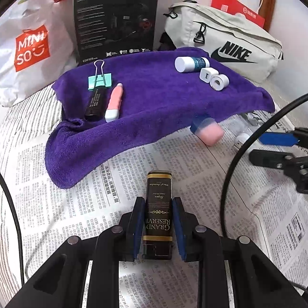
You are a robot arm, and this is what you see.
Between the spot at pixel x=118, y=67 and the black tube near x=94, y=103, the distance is one hundred thirty millimetres.
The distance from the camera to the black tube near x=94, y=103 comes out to one hundred eighty-one millimetres.
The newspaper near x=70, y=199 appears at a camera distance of one hundred twenty-one millimetres.
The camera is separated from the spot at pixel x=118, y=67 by two hundred fifty-three millimetres.
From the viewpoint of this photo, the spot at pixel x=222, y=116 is one hundred eighty-seven millimetres away.
